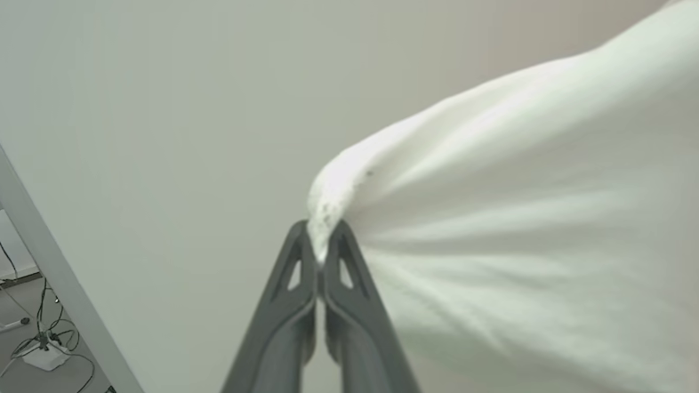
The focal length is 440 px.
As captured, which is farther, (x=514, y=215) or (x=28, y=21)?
(x=28, y=21)

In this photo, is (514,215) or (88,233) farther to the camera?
(88,233)

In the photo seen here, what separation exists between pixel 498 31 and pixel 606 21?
60 millimetres

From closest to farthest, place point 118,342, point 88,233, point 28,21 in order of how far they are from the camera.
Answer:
point 28,21, point 88,233, point 118,342

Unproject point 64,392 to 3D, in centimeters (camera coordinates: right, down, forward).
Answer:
(-81.1, 56.2, 113.1)

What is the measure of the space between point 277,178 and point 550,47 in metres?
0.181

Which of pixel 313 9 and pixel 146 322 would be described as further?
pixel 146 322

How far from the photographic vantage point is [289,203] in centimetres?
29.0

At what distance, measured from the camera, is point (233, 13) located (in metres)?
0.248

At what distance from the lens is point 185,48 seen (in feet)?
0.831

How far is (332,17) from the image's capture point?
0.251 metres

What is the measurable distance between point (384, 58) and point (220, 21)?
0.099m

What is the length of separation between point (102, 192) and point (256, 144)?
0.115m

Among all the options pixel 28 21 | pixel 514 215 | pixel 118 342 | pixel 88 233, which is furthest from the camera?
pixel 118 342

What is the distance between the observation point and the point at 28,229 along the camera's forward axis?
0.943 feet

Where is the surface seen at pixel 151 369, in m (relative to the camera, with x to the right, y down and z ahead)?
(-0.163, 0.143, 0.338)

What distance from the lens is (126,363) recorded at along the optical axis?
336 millimetres

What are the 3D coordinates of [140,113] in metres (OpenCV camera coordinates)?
(-0.133, -0.054, 0.266)

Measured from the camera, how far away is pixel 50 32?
246 millimetres

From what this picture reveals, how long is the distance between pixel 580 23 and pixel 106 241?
335 mm

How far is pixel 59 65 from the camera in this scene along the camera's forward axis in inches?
9.95

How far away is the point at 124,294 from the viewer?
0.312 m

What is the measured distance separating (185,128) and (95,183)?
0.078 metres
